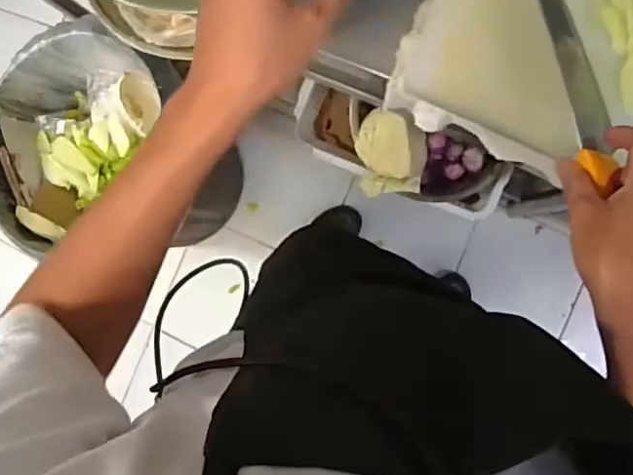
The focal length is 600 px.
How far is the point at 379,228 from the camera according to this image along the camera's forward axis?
1.35 metres

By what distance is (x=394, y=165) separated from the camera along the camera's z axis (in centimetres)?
101.2

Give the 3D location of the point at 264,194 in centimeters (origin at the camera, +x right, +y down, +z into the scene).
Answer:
(-12.3, -10.2, 140.4)

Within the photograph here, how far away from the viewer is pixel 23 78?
0.92m

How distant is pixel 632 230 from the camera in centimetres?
34.7

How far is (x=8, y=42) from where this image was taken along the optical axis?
5.088ft

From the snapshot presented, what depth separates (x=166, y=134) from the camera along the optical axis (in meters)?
0.33

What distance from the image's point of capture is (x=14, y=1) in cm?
155.6

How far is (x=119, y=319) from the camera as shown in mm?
366

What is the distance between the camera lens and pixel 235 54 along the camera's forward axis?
316mm
